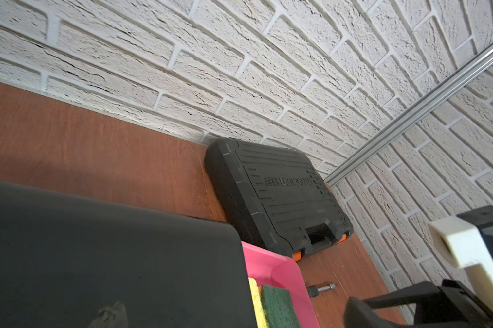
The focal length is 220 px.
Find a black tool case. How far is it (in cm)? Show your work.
Position in the image: (285, 213)
Opposite edges: (238, 140), (310, 254)
Apparent size = sqrt((310 - 238)^2 + (254 - 140)^2) = 135 px
Real size ≈ 26.7 cm
Distance from the camera = focal length * real size / apparent size = 220 * 26.7 / 135 = 43.5 cm
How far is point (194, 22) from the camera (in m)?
0.375
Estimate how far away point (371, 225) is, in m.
0.775
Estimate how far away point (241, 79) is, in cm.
47.7
